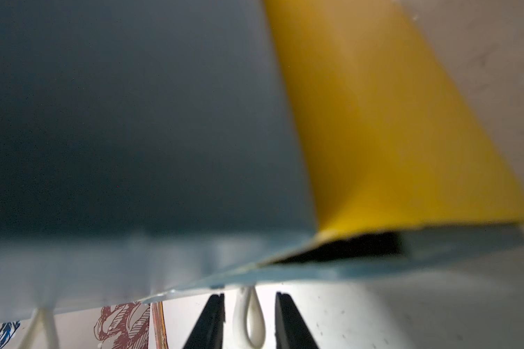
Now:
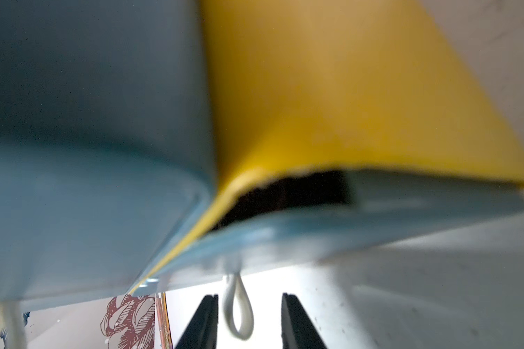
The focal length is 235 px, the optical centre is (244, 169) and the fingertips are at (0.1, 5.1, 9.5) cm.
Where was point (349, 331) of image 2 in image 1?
[349, 336]
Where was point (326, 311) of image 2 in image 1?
[327, 318]
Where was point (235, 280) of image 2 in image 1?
[250, 291]
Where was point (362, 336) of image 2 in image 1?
[361, 341]
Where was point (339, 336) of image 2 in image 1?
[340, 341]
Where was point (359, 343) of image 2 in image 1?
[358, 347]
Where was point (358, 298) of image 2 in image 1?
[359, 307]
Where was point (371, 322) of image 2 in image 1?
[370, 328]
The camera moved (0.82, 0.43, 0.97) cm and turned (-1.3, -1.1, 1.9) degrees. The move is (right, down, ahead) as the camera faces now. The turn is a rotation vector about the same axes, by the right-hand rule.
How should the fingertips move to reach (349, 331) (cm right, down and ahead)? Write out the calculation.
Match in image 1: (349, 336)
Lens distortion: small
Without the rotation = (349, 336) rotated by (1.3, 1.1, -1.9) degrees = (358, 326)
Shift in x = 358 - 349 = 9 px, too small to triangulate
Estimated depth ≈ 9.3 cm
Right of the camera ≈ 4.2 cm
Down from the camera ≈ 6.0 cm
From the fingertips = (right, down, depth) - fingertips = (4.2, 6.0, 9.3) - (0.1, 5.1, 9.5) = (4.1, 0.9, -0.2) cm
Between the fingers? maybe
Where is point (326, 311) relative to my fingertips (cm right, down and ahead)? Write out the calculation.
Match in image 1: (327, 318)
Lens distortion: small, but non-square pixels can throw off triangulation
Estimated depth ≈ 10.3 cm
Right of the camera ≈ 3.6 cm
Down from the camera ≈ 5.8 cm
From the fingertips = (right, down, depth) - fingertips = (3.6, 5.8, 10.3) - (0.1, 5.1, 9.5) = (3.5, 0.7, 0.8) cm
Between the fingers? maybe
